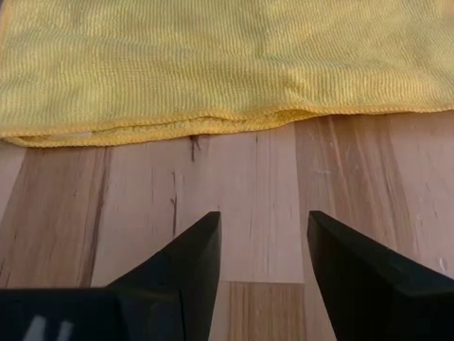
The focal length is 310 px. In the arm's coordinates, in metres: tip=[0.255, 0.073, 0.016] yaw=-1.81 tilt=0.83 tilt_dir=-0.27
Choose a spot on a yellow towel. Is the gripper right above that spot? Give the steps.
Yellow towel: at (118, 71)
Where the gripper would land: (257, 243)
Error right in the picture: about -0.074 m
Error up in the picture: about 0.089 m
Picture right, in the arm's axes = (cos(yaw), sin(yaw)) = (cos(-1.81), sin(-1.81)) = (-0.237, -0.972)
Picture up, in the arm's axes = (-sin(yaw), cos(yaw)) = (0.972, -0.237)
Move = error right * picture right + error up * picture up = -0.074 * (-0.237, -0.972) + 0.089 * (0.972, -0.237) = (0.104, 0.051) m
Target = tip + move = (0.255, 0.073) + (0.104, 0.051) = (0.359, 0.124) m
Length of the move = sqrt(0.104^2 + 0.051^2) = 0.116 m
Lined up (within 0.02 m)? 0.116 >= 0.02, so no
